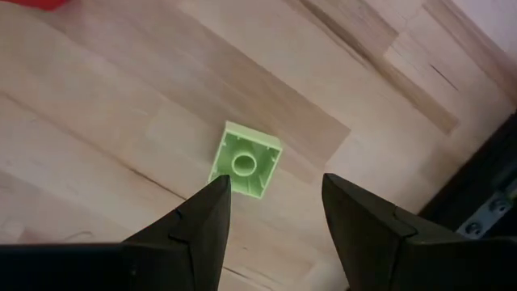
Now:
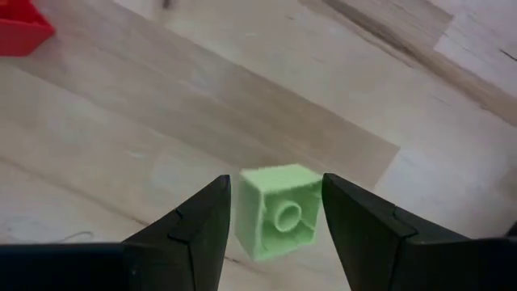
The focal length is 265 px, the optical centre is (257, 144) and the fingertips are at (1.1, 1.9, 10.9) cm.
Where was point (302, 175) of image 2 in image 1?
[271, 139]
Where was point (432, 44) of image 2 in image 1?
[382, 52]
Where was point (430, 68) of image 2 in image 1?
[378, 70]
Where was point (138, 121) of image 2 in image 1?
[141, 82]
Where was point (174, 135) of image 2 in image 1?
[170, 96]
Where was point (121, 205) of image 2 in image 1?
[118, 154]
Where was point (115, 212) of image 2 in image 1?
[112, 160]
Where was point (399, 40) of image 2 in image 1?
[359, 45]
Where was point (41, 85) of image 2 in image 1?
[58, 38]
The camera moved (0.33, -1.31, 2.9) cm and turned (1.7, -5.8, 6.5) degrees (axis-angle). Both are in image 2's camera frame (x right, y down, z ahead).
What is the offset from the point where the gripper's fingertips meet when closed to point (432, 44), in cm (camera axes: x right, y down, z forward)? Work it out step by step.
Match in image 1: (382, 52)
Lens distortion: small
Without the rotation = (382, 52) rotated by (-1.7, 5.8, -6.5) degrees = (403, 40)
Shift in x = 403 − 432 = -29 px
Pixels from centre = 403 − 257 = 146 px
Depth = (focal length × move right − pixels from centre × move ahead) / shift = (265 × 0.33 − 146 × 2.9) / (-29) = (87.45 − 423.4) / (-29) = -335.95 / (-29) = 11.6 cm
Right of the camera = (x − centre x) × depth / focal length = (432 − 257) × 11.6 / 265 = 7.7 cm
Down from the camera = (y − centre y) × depth / focal length = (44 − 144) × 11.6 / 265 = -4.4 cm
Offset = (right, down, depth) − fingertips = (7.7, -4.4, 11.6) − (1.1, 1.9, 10.9) = (6.6, -6.3, 0.7) cm
If I closed now, would that point be between the fingertips? no
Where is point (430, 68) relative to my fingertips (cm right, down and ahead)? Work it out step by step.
Match in image 1: (378, 70)
Lens distortion: small
Without the rotation = (378, 70) rotated by (-1.7, 5.8, -6.5) degrees = (401, 60)
Shift in x = 401 − 430 = -29 px
Pixels from centre = 401 − 257 = 144 px
Depth = (focal length × move right − pixels from centre × move ahead) / shift = (265 × 0.33 − 144 × 2.9) / (-29) = (87.45 − 417.6) / (-29) = -330.15 / (-29) = 11.4 cm
Right of the camera ≈ 7.6 cm
Down from the camera ≈ -3.3 cm
Offset = (right, down, depth) − fingertips = (7.6, -3.3, 11.4) − (1.1, 1.9, 10.9) = (6.5, -5.2, 0.5) cm
If I closed now, would that point be between the fingertips? no
